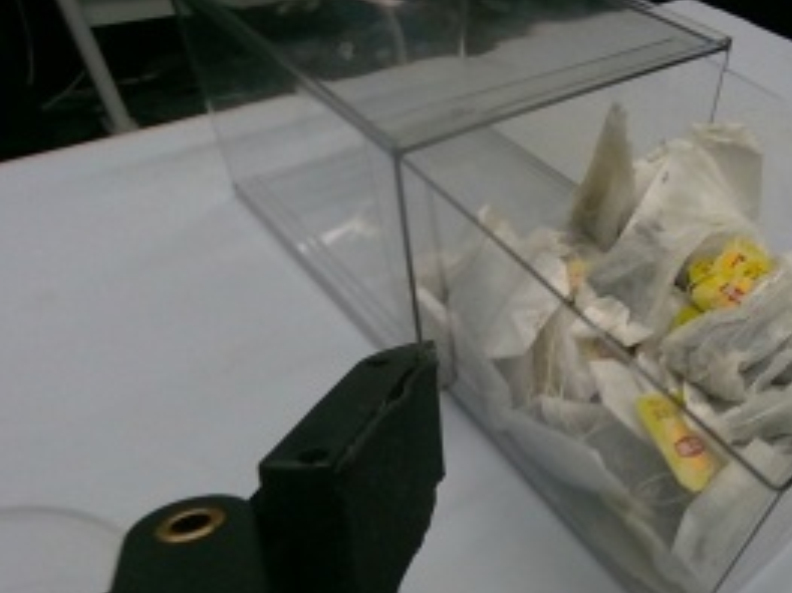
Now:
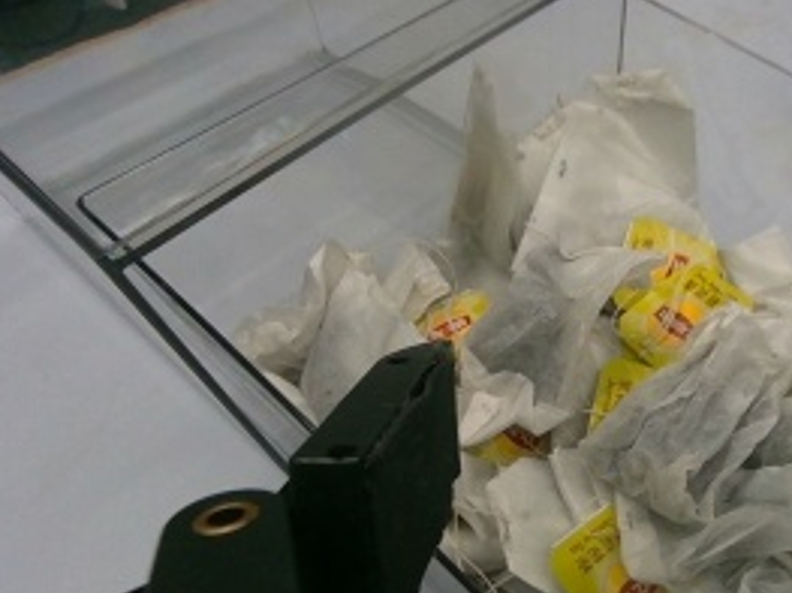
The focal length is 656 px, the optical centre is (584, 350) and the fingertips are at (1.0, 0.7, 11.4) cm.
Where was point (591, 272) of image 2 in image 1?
[680, 236]
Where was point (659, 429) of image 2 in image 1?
[721, 337]
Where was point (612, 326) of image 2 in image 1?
[686, 295]
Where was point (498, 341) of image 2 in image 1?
[608, 275]
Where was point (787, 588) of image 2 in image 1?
out of view
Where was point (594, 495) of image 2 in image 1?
[667, 381]
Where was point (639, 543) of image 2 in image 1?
[699, 411]
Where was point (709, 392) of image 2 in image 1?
[758, 319]
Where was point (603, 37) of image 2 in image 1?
[700, 104]
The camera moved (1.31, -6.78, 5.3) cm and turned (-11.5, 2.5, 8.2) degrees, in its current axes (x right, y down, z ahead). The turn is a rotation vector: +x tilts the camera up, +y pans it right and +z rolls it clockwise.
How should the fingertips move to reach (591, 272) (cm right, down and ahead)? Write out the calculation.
Same point in image 1: (680, 236)
Lens distortion: small
Corrected for the turn = (680, 236) rotated by (11.5, -2.5, -8.2) degrees = (628, 83)
Shift in y = 83 - 272 = -189 px
Pixels from centre = 83 - 350 = -267 px
Depth = (focal length · move down - pixels from centre · move ahead) / shift = (656 · (-6.78) - (-267) · 5.3) / (-189) = (-4447.68 - (-1415.1)) / (-189) = -3032.58 / (-189) = 16.0 cm
Right of the camera = (x - centre x) · depth / focal length = (591 - 584) · 16.0 / 656 = 0.2 cm
Down from the camera = (y - centre y) · depth / focal length = (272 - 350) · 16.0 / 656 = -1.9 cm
From the fingertips = (right, down, depth) - fingertips = (0.2, -1.9, 16.0) - (1.0, 0.7, 11.4) = (-0.8, -2.6, 4.6) cm
If I closed now, would that point be between the fingertips? no
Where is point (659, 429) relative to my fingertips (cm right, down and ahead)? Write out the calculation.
Same point in image 1: (721, 337)
Lens distortion: small
Corrected for the turn = (721, 337) rotated by (11.5, -2.5, -8.2) degrees = (682, 186)
Shift in y = 186 - 429 = -243 px
Pixels from centre = 186 - 350 = -164 px
Depth = (focal length · move down - pixels from centre · move ahead) / shift = (656 · (-6.78) - (-164) · 5.3) / (-243) = (-4447.68 - (-869.2)) / (-243) = -3578.48 / (-243) = 14.7 cm
Right of the camera = (x - centre x) · depth / focal length = (659 - 584) · 14.7 / 656 = 1.7 cm
Down from the camera = (y - centre y) · depth / focal length = (429 - 350) · 14.7 / 656 = 1.8 cm
From the fingertips = (right, down, depth) - fingertips = (1.7, 1.8, 14.7) - (1.0, 0.7, 11.4) = (0.7, 1.1, 3.3) cm
If I closed now, would that point be between the fingertips? no
